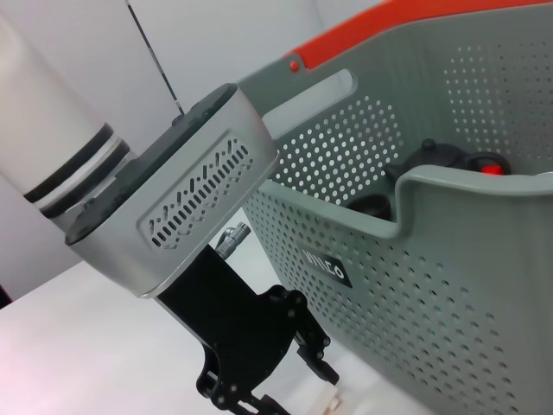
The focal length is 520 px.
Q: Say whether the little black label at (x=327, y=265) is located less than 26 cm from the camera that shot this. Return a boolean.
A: false
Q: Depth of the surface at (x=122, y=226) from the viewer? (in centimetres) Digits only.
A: 21.4
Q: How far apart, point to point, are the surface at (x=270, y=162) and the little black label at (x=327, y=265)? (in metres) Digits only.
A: 0.098
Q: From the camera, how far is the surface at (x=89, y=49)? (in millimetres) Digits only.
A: 853
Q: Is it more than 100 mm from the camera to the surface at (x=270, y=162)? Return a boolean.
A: true
